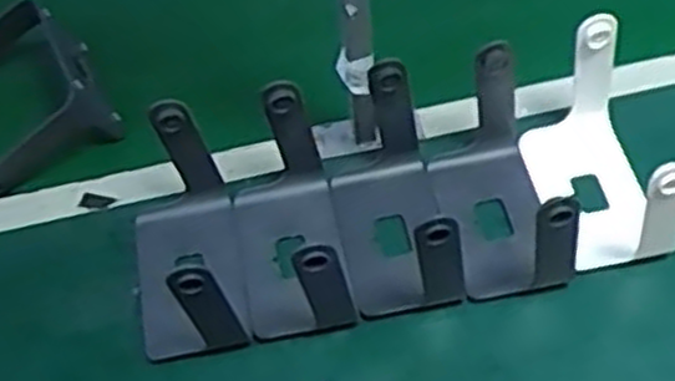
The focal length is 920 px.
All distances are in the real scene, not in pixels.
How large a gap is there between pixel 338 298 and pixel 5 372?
0.280 m

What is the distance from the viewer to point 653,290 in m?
0.734

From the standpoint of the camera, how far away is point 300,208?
79.2 centimetres

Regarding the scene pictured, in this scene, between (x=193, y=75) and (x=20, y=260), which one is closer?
(x=20, y=260)

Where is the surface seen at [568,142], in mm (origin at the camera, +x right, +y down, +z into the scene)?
(208, -43, 827)

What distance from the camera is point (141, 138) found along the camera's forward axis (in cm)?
86.8

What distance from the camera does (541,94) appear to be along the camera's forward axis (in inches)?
33.93

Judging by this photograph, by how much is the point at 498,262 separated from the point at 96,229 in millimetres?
352

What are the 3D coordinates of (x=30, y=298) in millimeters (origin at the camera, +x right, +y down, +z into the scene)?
(-261, 92, 780)

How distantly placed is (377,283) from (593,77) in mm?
274

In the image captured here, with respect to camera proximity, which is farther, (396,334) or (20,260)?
(20,260)

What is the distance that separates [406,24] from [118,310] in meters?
0.398

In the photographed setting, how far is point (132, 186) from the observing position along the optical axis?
2.766 feet

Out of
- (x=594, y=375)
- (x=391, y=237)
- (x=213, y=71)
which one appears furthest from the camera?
(x=213, y=71)

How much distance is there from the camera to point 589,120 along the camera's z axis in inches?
32.63

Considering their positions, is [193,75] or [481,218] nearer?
[481,218]

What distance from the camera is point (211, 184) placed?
81.3 cm

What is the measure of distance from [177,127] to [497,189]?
11.05 inches

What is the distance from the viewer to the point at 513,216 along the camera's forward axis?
793 mm

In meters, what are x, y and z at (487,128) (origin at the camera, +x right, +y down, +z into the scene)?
(0.135, -0.055, 0.823)

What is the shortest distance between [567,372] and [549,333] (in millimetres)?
35

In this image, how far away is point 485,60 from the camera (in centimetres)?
71.7

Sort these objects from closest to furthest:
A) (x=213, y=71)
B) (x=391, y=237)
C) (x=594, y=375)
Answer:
(x=594, y=375), (x=391, y=237), (x=213, y=71)
